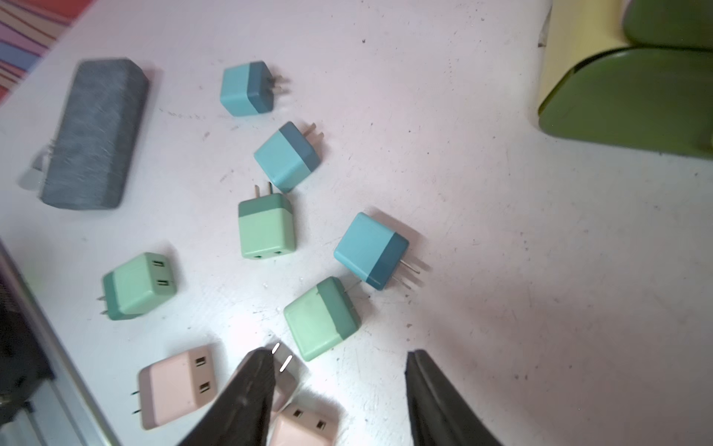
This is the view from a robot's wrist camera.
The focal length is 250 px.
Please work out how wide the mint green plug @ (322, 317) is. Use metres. 0.047 m
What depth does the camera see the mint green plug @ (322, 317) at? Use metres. 0.176 m
